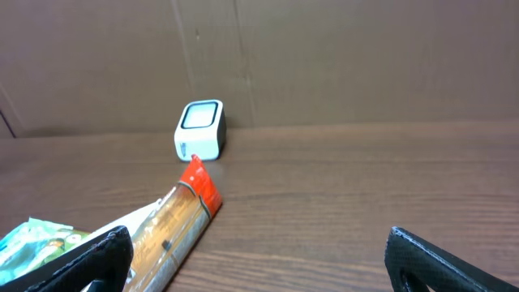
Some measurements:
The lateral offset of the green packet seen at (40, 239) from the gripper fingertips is 0.29 meters to the left.
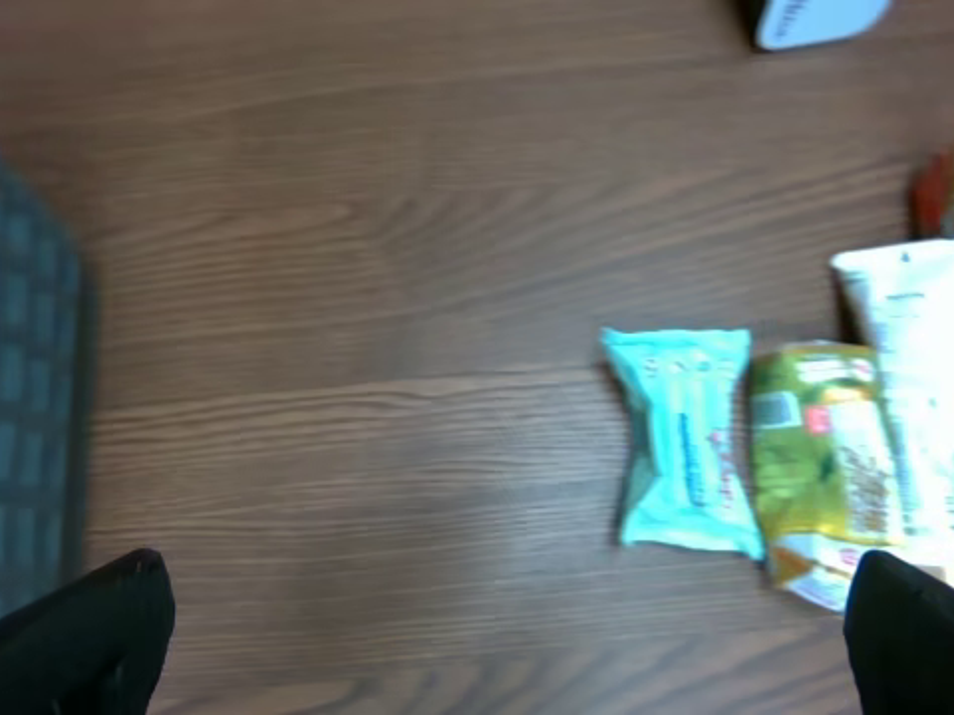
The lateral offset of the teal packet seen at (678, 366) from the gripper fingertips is 0.10 meters to the right.
